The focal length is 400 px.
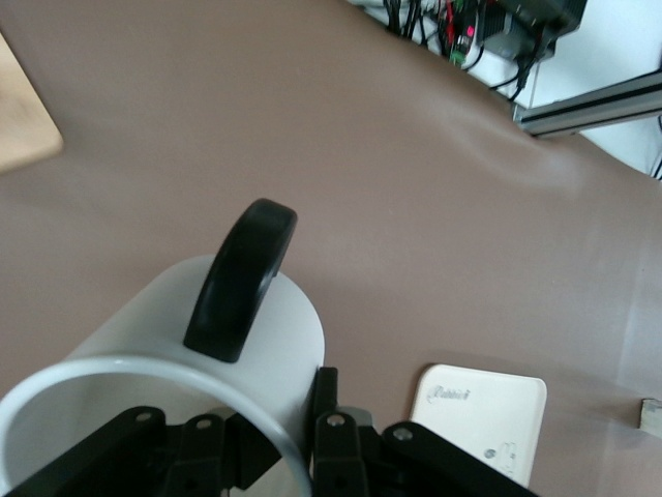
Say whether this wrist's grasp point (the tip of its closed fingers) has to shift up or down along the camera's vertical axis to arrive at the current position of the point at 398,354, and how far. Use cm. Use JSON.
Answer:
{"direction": "down", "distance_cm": 8.4}

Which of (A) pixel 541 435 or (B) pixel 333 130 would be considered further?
(A) pixel 541 435

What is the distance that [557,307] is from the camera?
747 millimetres

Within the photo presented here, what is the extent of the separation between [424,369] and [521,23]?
0.524m

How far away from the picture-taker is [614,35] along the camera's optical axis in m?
0.786

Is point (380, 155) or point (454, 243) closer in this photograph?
point (380, 155)

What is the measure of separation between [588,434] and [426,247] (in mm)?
601

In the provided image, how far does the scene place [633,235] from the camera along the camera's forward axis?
85.9 cm

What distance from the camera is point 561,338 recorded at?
2.496ft

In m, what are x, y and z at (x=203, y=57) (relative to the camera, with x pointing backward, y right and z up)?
(-0.425, -0.140, 0.209)

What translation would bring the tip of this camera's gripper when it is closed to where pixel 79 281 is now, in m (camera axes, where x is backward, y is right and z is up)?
(-0.219, -0.236, 0.035)

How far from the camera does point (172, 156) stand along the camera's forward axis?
41.7 centimetres

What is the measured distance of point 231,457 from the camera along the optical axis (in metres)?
0.094

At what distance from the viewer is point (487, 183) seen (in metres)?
0.638

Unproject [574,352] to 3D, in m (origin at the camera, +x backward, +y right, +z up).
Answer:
(-0.785, 0.474, -0.196)

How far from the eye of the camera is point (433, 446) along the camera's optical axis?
10.5 cm

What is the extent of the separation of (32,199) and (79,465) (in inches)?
14.24

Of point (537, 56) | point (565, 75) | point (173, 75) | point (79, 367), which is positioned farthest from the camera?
point (565, 75)

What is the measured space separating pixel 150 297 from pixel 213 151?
0.336 m

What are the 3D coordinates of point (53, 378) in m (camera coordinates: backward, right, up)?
(-0.102, -0.072, -0.032)

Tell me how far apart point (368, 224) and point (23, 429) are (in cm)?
45.2

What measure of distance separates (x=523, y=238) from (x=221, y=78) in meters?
0.543

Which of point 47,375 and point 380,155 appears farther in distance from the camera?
point 380,155

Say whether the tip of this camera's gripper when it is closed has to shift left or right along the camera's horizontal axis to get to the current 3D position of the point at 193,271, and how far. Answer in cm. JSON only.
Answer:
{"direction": "left", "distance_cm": 4.4}

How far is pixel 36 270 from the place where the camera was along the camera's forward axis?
36.7cm

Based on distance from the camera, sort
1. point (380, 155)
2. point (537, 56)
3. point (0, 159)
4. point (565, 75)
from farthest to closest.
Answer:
point (565, 75), point (537, 56), point (380, 155), point (0, 159)

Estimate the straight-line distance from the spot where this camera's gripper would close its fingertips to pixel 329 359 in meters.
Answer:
0.365
